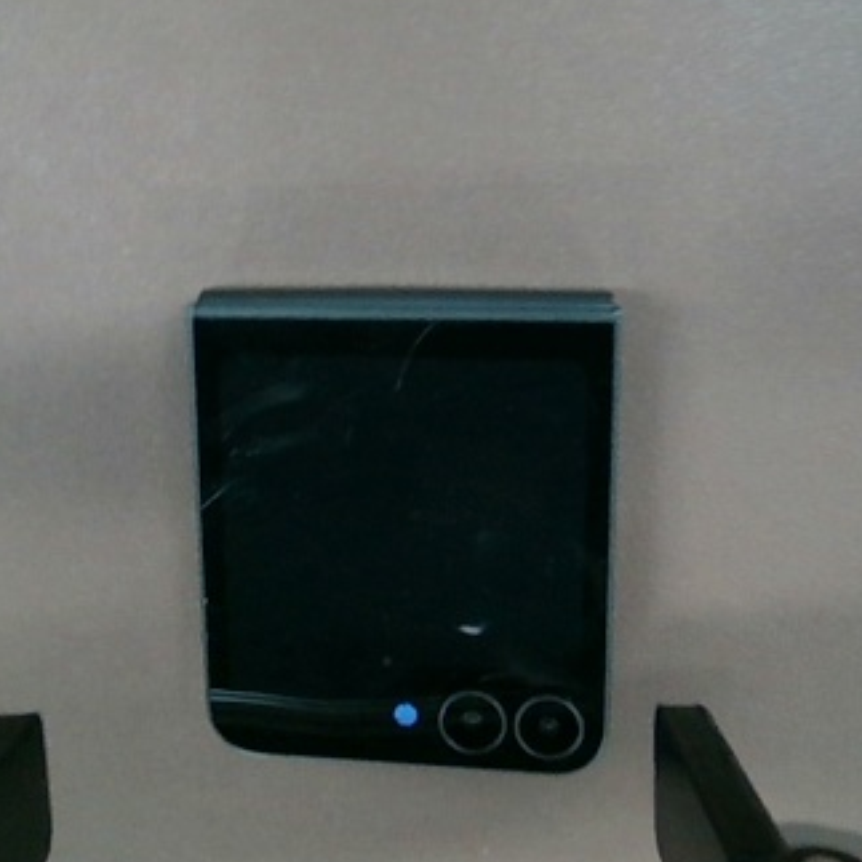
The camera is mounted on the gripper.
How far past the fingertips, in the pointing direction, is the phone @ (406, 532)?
Approx. 13mm
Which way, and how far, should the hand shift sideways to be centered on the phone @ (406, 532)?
Right 9mm
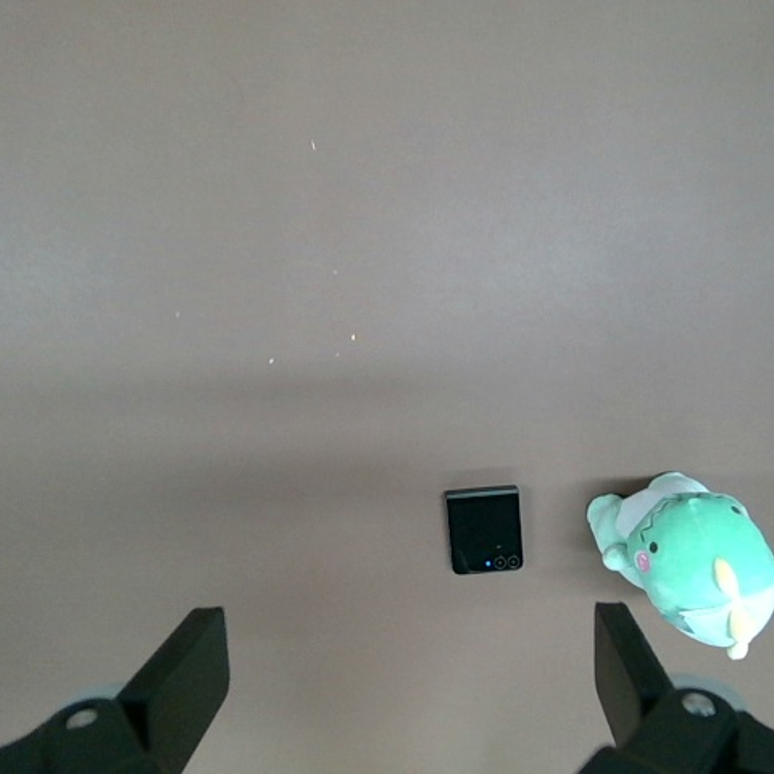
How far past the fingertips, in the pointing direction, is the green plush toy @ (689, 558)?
Approx. 268mm
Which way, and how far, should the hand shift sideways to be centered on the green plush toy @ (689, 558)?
Right 182mm
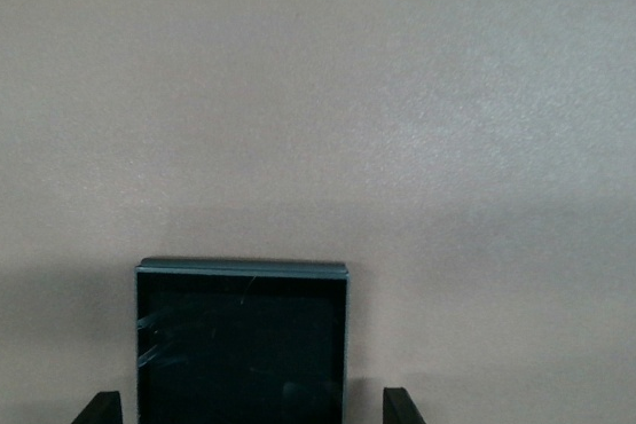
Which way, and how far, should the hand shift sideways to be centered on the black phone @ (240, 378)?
Left 3mm
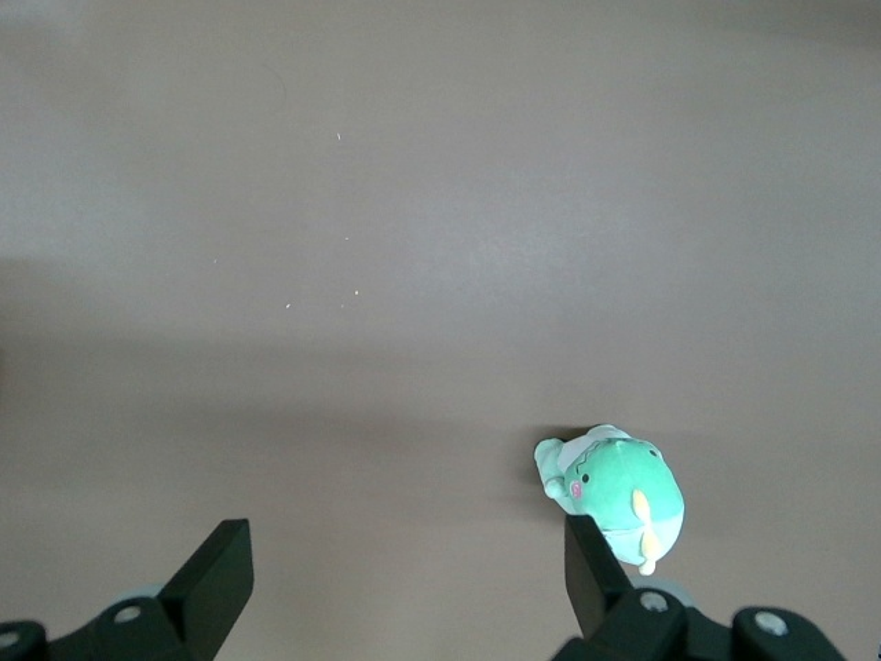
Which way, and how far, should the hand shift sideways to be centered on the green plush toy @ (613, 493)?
Right 163mm
